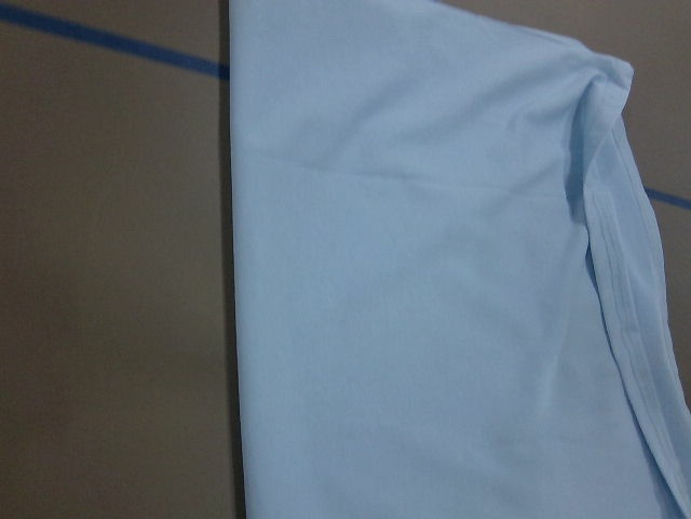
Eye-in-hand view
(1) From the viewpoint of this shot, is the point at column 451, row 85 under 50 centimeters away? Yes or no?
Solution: yes
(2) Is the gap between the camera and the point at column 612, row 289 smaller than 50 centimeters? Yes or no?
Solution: yes
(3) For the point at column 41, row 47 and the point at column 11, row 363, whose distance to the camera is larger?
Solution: the point at column 41, row 47
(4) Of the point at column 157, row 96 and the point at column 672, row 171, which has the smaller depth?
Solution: the point at column 157, row 96
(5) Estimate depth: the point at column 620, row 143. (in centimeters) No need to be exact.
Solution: 42 centimeters
